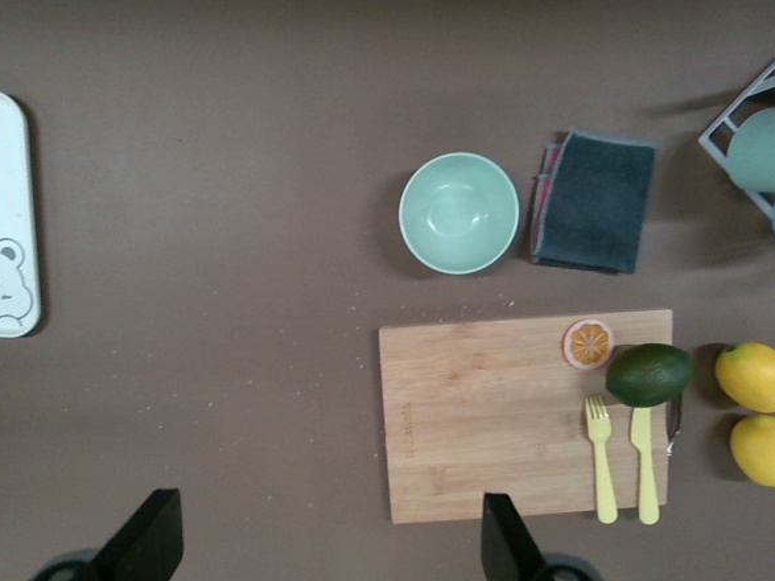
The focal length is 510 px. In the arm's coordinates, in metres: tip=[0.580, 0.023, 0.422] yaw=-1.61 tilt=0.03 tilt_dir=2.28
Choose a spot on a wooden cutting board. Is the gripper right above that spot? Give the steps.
Wooden cutting board: at (482, 396)
Spot straight below the gripper: (365, 321)
Gap right in the image ≈ 0.133 m
Gap up in the image ≈ -0.087 m
Image right, in the arm's axes = (cos(yaw), sin(yaw)) = (cos(-1.61), sin(-1.61)) = (-0.039, -0.999)
Image up, in the arm's axes = (-sin(yaw), cos(yaw)) = (0.999, -0.039)
Move = gap right × image right + gap up × image up = 0.133 × (-0.039, -0.999) + (-0.087) × (0.999, -0.039) = (-0.092, -0.129) m
Target = tip + move = (0.580, 0.023) + (-0.092, -0.129) = (0.488, -0.106) m
Length of the move = √((-0.092)² + (-0.129)²) = 0.158 m
Lined up (within 0.02 m)? 0.158 ≥ 0.02, so no
